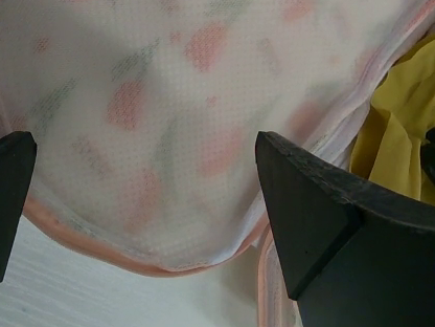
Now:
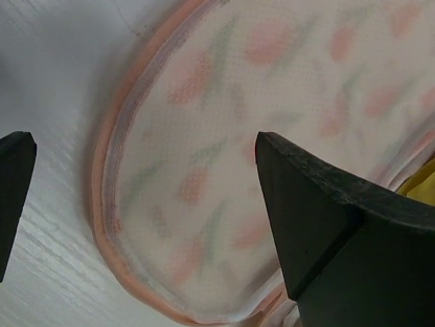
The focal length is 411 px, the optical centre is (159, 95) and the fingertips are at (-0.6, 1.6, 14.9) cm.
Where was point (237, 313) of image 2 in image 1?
[221, 253]
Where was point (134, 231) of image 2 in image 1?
[58, 170]
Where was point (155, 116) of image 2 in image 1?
[48, 19]
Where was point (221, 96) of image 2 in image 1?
out of view
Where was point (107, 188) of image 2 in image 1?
out of view
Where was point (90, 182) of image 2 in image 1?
out of view
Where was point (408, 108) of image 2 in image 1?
out of view
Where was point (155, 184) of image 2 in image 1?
[72, 109]
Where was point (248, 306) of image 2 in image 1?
[233, 242]
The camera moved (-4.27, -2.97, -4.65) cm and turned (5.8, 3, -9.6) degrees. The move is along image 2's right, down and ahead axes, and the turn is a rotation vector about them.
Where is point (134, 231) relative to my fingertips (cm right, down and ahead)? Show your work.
In image 1: (58, 170)
Lens distortion: small
Without the rotation = (58, 170) rotated by (-5.8, -3, 9.6) degrees = (17, 195)
Parallax in x = 17 - 134 = -117 px
Pixels from centre = 17 - 159 = -142 px
Depth = (focal length * move right - pixels from centre * move ahead) / parallax = (411 * (-4.27) - (-142) * (-4.65)) / (-117) = (-1754.97 - 660.3) / (-117) = -2415.27 / (-117) = 20.6 cm
Right of the camera = (x - centre x) * depth / focal length = (134 - 159) * 20.6 / 411 = -1.3 cm
Down from the camera = (y - centre y) * depth / focal length = (231 - 95) * 20.6 / 411 = 6.8 cm
Offset = (right, down, depth) - fingertips = (-1.3, 6.8, 20.6) - (-0.6, 1.6, 14.9) = (-0.7, 5.2, 5.7) cm
If I closed now, would that point be between the fingertips? no
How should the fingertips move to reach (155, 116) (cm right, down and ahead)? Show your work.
In image 1: (48, 19)
Lens distortion: small
Without the rotation = (48, 19) rotated by (-5.8, -3, 9.6) degrees = (37, 41)
Parallax in x = 37 - 155 = -118 px
Pixels from centre = 37 - 159 = -122 px
Depth = (focal length * move right - pixels from centre * move ahead) / parallax = (411 * (-4.27) - (-122) * (-4.65)) / (-118) = (-1754.97 - 567.3) / (-118) = -2322.27 / (-118) = 19.7 cm
Right of the camera = (x - centre x) * depth / focal length = (155 - 159) * 19.7 / 411 = -0.2 cm
Down from the camera = (y - centre y) * depth / focal length = (116 - 95) * 19.7 / 411 = 1.0 cm
Offset = (right, down, depth) - fingertips = (-0.2, 1.0, 19.7) - (-0.6, 1.6, 14.9) = (0.4, -0.6, 4.8) cm
If I closed now, would that point be between the fingertips? no
